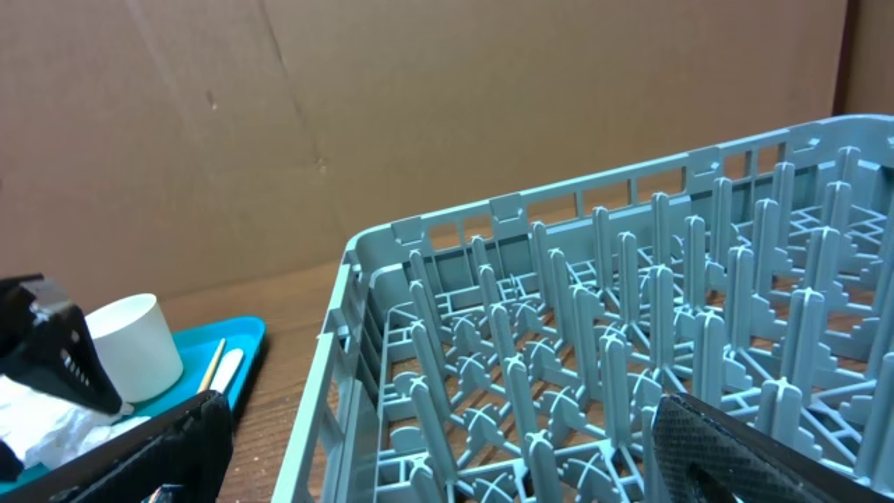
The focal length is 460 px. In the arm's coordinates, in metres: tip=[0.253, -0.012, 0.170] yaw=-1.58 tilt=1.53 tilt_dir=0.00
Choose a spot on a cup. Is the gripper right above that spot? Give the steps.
Cup: at (134, 347)
Going straight down, the gripper lands: below the picture
Gap right in the picture ≈ -0.307 m
Gap up in the picture ≈ 0.246 m
Picture right, in the arm's axes = (cos(yaw), sin(yaw)) = (cos(-1.58), sin(-1.58)) = (-0.009, -1.000)
Picture up, in the arm's axes = (-sin(yaw), cos(yaw)) = (1.000, -0.009)
Move = gap right × picture right + gap up × picture up = -0.307 × (-0.009, -1.000) + 0.246 × (1.000, -0.009) = (0.249, 0.305) m
Goal = tip + move = (0.253, -0.012) + (0.249, 0.305) = (0.502, 0.293) m
Distance to move = √(0.249² + 0.305²) = 0.394 m
Lined up (within 0.02 m)? 0.394 ≥ 0.02, so no
